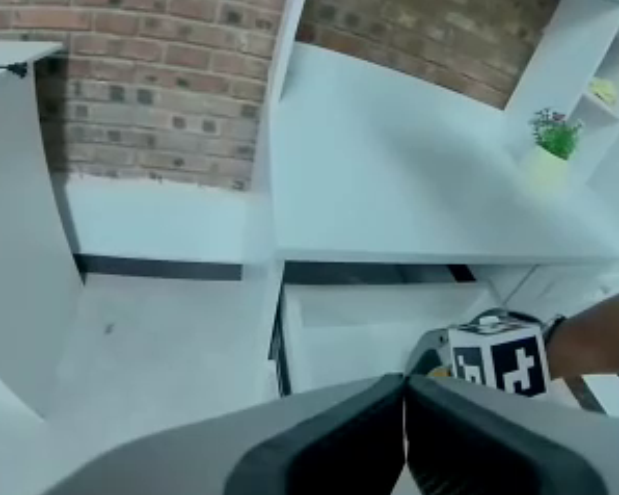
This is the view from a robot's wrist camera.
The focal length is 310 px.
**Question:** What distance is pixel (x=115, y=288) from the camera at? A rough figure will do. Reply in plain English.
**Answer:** Depth: 1.07 metres.

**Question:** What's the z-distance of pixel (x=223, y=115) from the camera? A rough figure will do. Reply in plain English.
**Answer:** Roughly 0.83 metres.

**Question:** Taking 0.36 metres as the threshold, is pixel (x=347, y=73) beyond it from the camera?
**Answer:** yes

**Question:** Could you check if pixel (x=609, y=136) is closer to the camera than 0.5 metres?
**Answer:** no

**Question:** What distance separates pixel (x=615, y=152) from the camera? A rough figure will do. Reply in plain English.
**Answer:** I'd say 0.72 metres.

